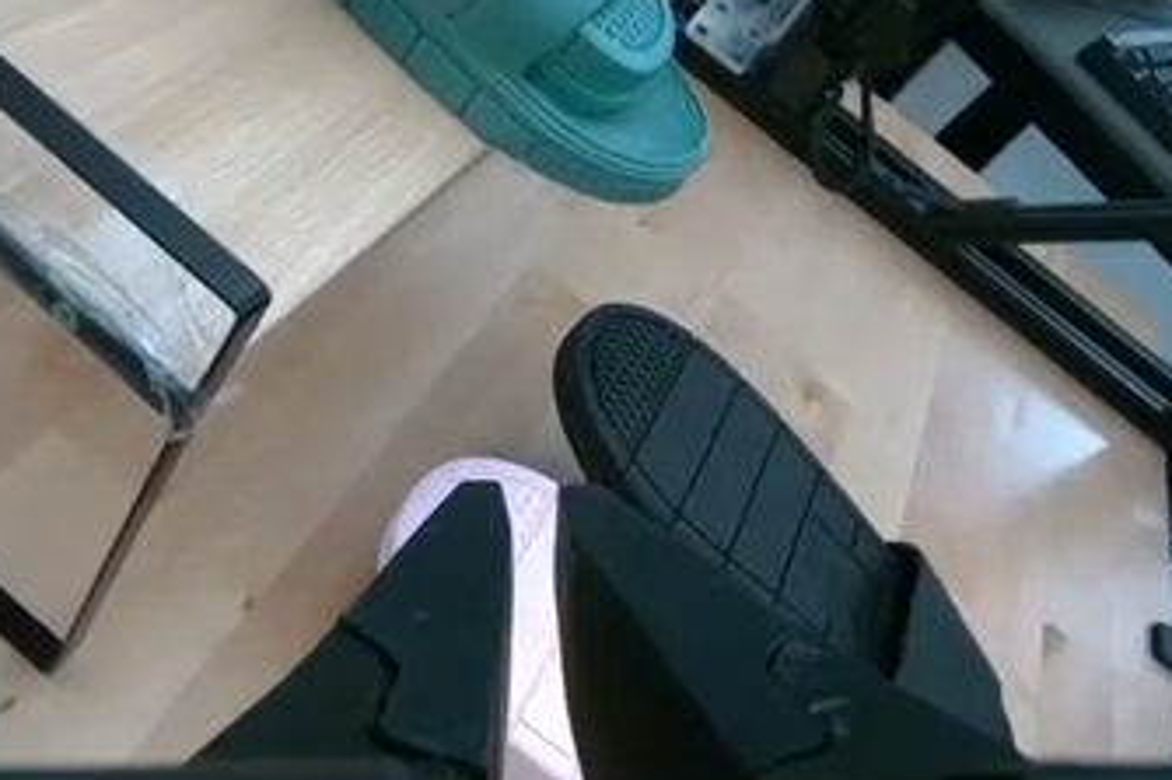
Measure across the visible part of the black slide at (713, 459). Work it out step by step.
True size ≈ 21.0 cm
Opposite edges: (561, 351), (978, 646)
Apparent size = sqrt((978 - 561)^2 + (646 - 351)^2) = 511 px
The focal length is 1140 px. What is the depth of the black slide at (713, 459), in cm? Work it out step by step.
Distance from the camera = focal length * true size / apparent size = 1140 * 21.0 / 511 = 46.8 cm
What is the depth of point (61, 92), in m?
0.284
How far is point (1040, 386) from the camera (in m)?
0.734
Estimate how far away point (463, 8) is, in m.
0.337
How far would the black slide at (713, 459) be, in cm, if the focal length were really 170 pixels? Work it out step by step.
Distance from the camera = focal length * true size / apparent size = 170 * 21.0 / 511 = 7.0 cm
